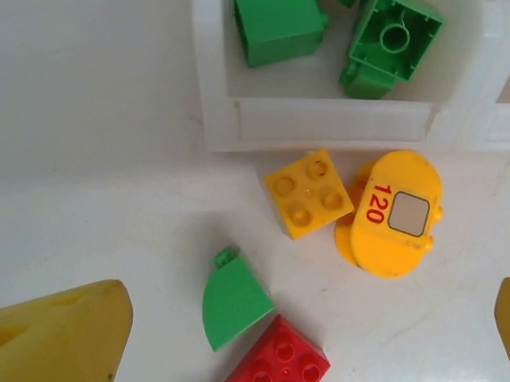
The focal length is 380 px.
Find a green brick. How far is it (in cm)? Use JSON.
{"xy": [281, 21], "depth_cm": 18.2}
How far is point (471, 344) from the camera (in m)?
0.211
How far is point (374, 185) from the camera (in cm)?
18.1
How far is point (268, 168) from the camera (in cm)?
20.6
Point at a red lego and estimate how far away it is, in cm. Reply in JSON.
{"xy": [283, 360], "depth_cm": 17.3}
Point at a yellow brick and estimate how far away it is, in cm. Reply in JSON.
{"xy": [307, 188], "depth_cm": 16.9}
